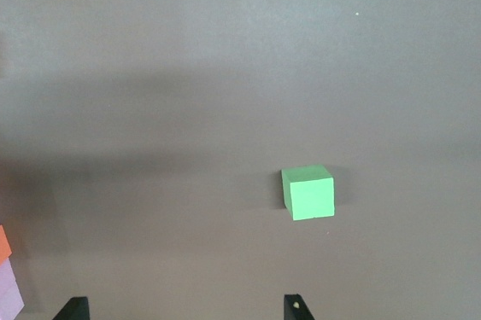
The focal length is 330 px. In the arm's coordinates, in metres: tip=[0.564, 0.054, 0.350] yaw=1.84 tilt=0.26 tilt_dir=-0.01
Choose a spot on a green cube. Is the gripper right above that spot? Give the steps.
Green cube: pixel (307, 192)
Where the gripper would land: (216, 135)
Gap right in the picture ≈ 0.130 m
Gap up in the picture ≈ -0.068 m
Picture right, in the arm's axes = (cos(yaw), sin(yaw)) = (cos(1.84), sin(1.84)) = (-0.266, 0.964)
Picture up, in the arm's axes = (-sin(yaw), cos(yaw)) = (-0.964, -0.266)
Move = gap right × picture right + gap up × picture up = 0.130 × (-0.266, 0.964) + (-0.068) × (-0.964, -0.266) = (0.031, 0.143) m
Target = tip + move = (0.564, 0.054) + (0.031, 0.143) = (0.595, 0.197) m
Distance to move = √(0.031² + 0.143²) = 0.146 m
Lined up (within 0.02 m)? 0.146 ≥ 0.02, so no
